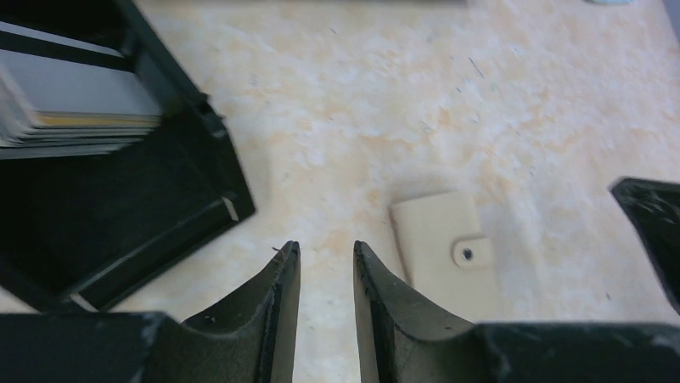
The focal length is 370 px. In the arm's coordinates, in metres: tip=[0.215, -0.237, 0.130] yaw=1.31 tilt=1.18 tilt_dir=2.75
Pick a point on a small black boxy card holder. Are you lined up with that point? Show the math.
Small black boxy card holder: at (104, 195)
Going straight down, the gripper lands at: (273, 277)
Error right in the image ≈ -0.113 m
Error up in the image ≈ 0.046 m
Image right, in the arm's axes = (cos(yaw), sin(yaw)) = (cos(1.31), sin(1.31)) = (0.258, 0.966)
Image up, in the arm's axes = (-sin(yaw), cos(yaw)) = (-0.966, 0.258)
Move = error right · image right + error up · image up = -0.113 · (0.258, 0.966) + 0.046 · (-0.966, 0.258) = (-0.074, -0.097) m
Goal = tip + move = (0.215, -0.237) + (-0.074, -0.097) = (0.141, -0.334) m
Distance to move = √((-0.074)² + (-0.097)²) = 0.122 m
Lined up (within 0.02 m)? 0.122 ≥ 0.02, so no
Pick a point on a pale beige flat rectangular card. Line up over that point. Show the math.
Pale beige flat rectangular card: at (435, 246)
Going straight down, the gripper lands at: (273, 277)
Error right in the image ≈ 0.124 m
Error up in the image ≈ 0.026 m
Image right, in the arm's axes = (cos(yaw), sin(yaw)) = (cos(1.31), sin(1.31)) = (0.258, 0.966)
Image up, in the arm's axes = (-sin(yaw), cos(yaw)) = (-0.966, 0.258)
Move = error right · image right + error up · image up = 0.124 · (0.258, 0.966) + 0.026 · (-0.966, 0.258) = (0.007, 0.126) m
Goal = tip + move = (0.215, -0.237) + (0.007, 0.126) = (0.222, -0.111) m
Distance to move = √(0.007² + 0.126²) = 0.126 m
Lined up before the move (within 0.02 m)? 0.126 ≥ 0.02, so no
